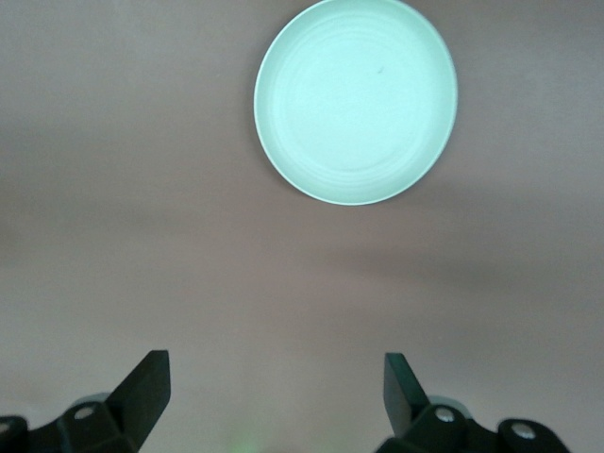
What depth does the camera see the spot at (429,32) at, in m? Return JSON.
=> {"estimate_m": 0.383}
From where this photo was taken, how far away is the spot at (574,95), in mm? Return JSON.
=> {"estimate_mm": 421}
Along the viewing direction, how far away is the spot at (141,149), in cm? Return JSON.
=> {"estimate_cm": 45.4}
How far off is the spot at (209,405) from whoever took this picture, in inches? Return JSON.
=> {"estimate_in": 23.2}
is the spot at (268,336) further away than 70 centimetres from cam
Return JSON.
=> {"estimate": false}
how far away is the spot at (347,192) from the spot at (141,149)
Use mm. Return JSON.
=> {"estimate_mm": 264}
